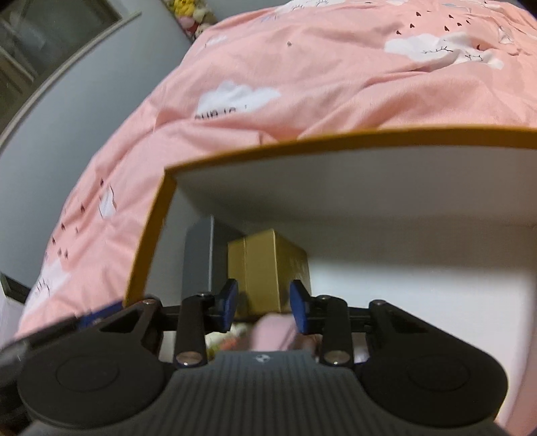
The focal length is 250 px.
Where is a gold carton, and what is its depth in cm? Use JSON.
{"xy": [268, 268], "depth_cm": 17.1}
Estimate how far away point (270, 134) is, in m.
0.300
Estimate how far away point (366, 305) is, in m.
0.177
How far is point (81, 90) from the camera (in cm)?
97.2
